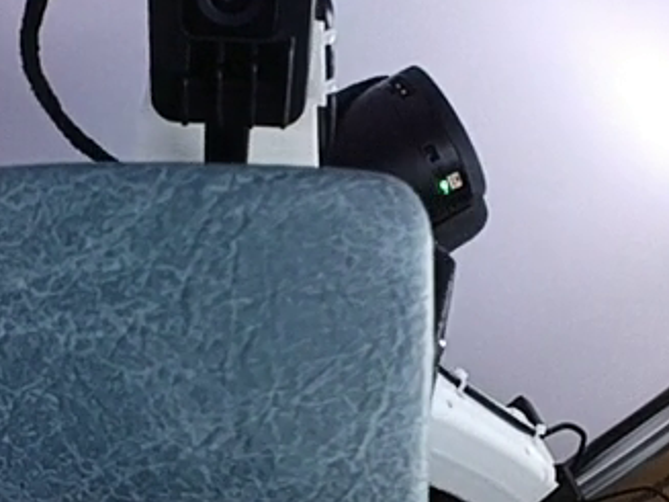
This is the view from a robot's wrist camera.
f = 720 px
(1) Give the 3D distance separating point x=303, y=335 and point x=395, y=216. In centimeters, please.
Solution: 1.9 cm
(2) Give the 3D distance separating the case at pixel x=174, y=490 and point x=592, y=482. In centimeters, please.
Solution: 65.0 cm
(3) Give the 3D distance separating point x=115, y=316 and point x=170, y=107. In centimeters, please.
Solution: 8.3 cm
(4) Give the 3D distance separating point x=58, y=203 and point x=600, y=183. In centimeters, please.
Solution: 56.8 cm
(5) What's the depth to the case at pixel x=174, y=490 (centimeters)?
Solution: 8.1 cm
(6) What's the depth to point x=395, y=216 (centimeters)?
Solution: 9.0 cm
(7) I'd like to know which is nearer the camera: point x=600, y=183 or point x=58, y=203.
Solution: Point x=58, y=203
